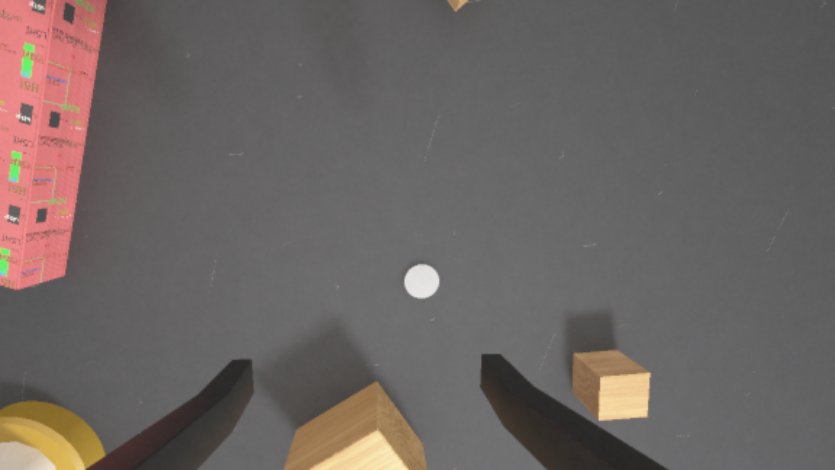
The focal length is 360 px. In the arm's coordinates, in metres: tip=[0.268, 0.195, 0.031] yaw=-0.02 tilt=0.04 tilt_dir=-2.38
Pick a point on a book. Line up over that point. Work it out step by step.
Book: pixel (2, 84)
Going straight down, the gripper lands at: (370, 288)
Offset right in the image ≈ -0.186 m
Offset up in the image ≈ 0.119 m
Image right, in the arm's axes = (cos(yaw), sin(yaw)) = (cos(-0.02), sin(-0.02)) = (1.000, -0.020)
Image up, in the arm's axes = (-sin(yaw), cos(yaw)) = (0.020, 1.000)
Move = offset right × image right + offset up × image up = -0.186 × (1.000, -0.020) + 0.119 × (0.020, 1.000) = (-0.184, 0.123) m
Target = tip + move = (0.268, 0.195) + (-0.184, 0.123) = (0.084, 0.318) m
Distance to move = √((-0.184)² + 0.123²) = 0.221 m
Lined up before the move (within 0.02 m)? 0.221 ≥ 0.02, so no
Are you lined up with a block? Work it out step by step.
Block: pixel (357, 469)
Going straight down, the gripper lands at: (370, 288)
Offset right in the image ≈ -0.008 m
Offset up in the image ≈ -0.093 m
Image right, in the arm's axes = (cos(yaw), sin(yaw)) = (cos(-0.02), sin(-0.02)) = (1.000, -0.020)
Image up, in the arm's axes = (-sin(yaw), cos(yaw)) = (0.020, 1.000)
Move = offset right × image right + offset up × image up = -0.008 × (1.000, -0.020) + (-0.093) × (0.020, 1.000) = (-0.010, -0.093) m
Target = tip + move = (0.268, 0.195) + (-0.010, -0.093) = (0.258, 0.102) m
Distance to move = √((-0.010)² + (-0.093)²) = 0.094 m
Lined up (within 0.02 m)? 0.094 ≥ 0.02, so no
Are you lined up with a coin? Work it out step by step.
Coin: pixel (421, 280)
Going straight down, the gripper lands at: (370, 288)
Offset right in the image ≈ 0.033 m
Offset up in the image ≈ 0.006 m
Image right, in the arm's axes = (cos(yaw), sin(yaw)) = (cos(-0.02), sin(-0.02)) = (1.000, -0.020)
Image up, in the arm's axes = (-sin(yaw), cos(yaw)) = (0.020, 1.000)
Move = offset right × image right + offset up × image up = 0.033 × (1.000, -0.020) + 0.006 × (0.020, 1.000) = (0.033, 0.005) m
Target = tip + move = (0.268, 0.195) + (0.033, 0.005) = (0.301, 0.200) m
Distance to move = √(0.033² + 0.005²) = 0.033 m
Lined up (within 0.02 m)? 0.033 ≥ 0.02, so no
